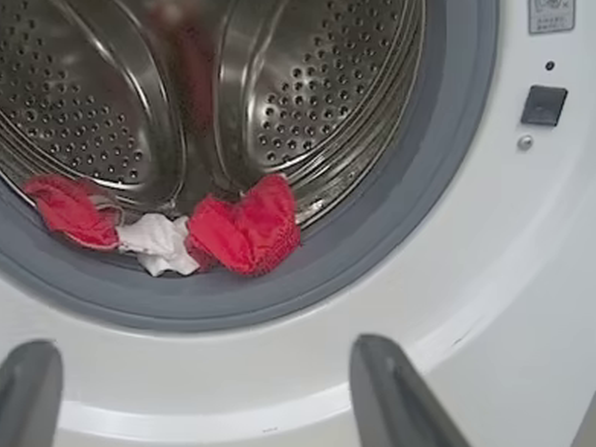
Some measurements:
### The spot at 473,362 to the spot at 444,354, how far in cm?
Approximately 2.1 cm

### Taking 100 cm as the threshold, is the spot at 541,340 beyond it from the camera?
No

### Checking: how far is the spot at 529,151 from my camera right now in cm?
Approximately 47.0 cm

